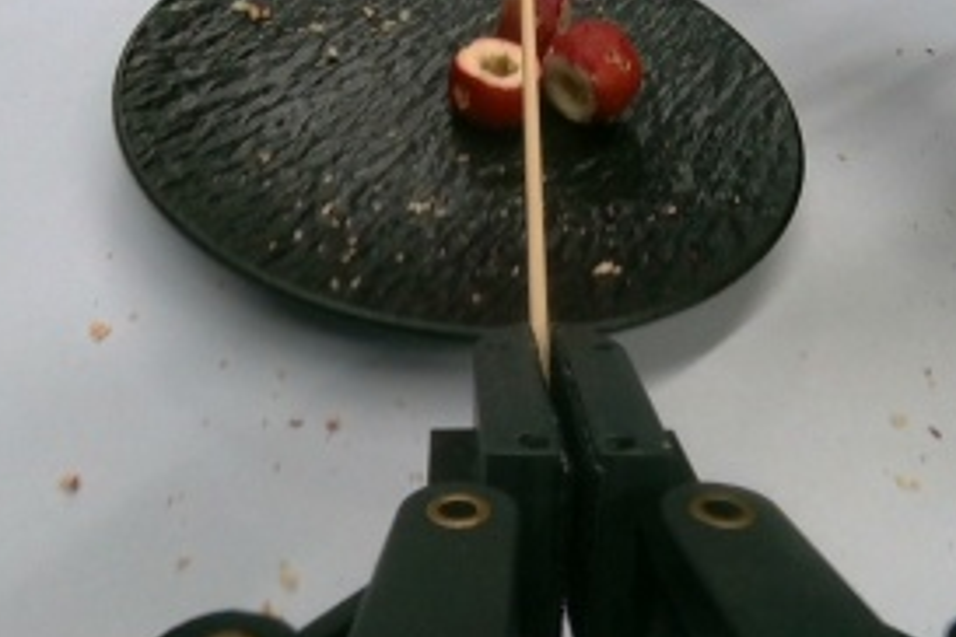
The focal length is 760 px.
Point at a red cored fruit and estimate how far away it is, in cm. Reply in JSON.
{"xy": [593, 64], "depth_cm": 22.7}
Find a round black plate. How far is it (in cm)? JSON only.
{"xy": [306, 159], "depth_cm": 22.1}
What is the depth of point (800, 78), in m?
0.30
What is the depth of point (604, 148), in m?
0.24
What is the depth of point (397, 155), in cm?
22.9
